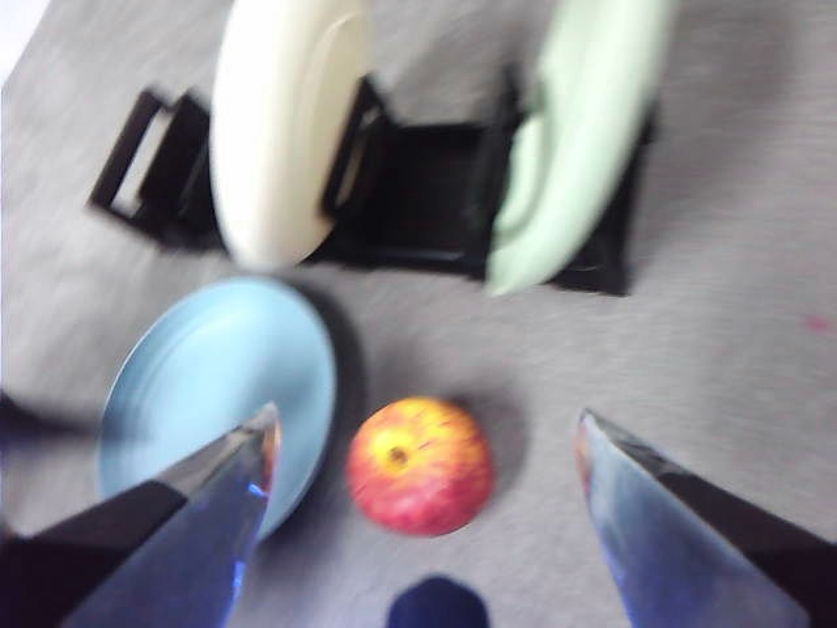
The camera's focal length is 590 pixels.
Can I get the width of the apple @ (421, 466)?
7.5 centimetres.
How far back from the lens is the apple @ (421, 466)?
28.2 centimetres.
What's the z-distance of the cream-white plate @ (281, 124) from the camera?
28.5 centimetres.
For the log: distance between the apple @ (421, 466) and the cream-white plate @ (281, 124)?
17.8 centimetres.
